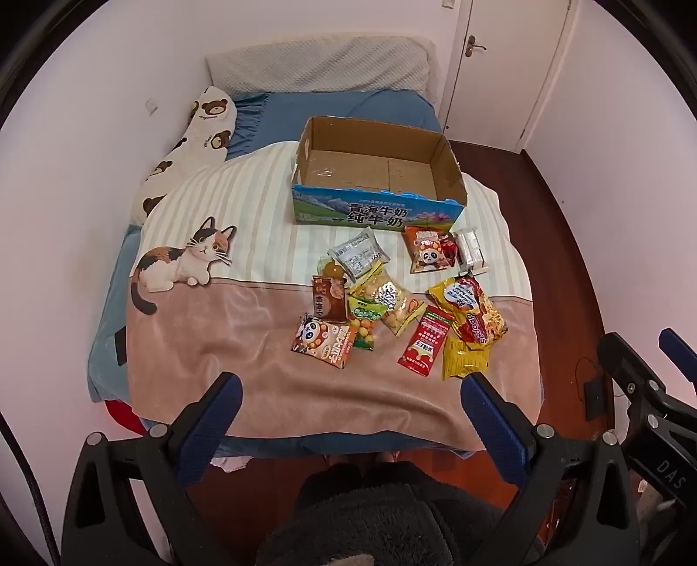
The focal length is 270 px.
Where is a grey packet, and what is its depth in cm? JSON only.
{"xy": [360, 253], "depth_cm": 49.0}
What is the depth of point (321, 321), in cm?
45.4
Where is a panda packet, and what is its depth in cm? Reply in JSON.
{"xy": [429, 250], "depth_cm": 48.6}
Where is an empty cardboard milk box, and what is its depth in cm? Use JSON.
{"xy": [373, 143], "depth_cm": 55.8}
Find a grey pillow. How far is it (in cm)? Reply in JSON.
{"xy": [323, 65], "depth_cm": 119.8}
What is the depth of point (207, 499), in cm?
80.7
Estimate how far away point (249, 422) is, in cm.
39.0
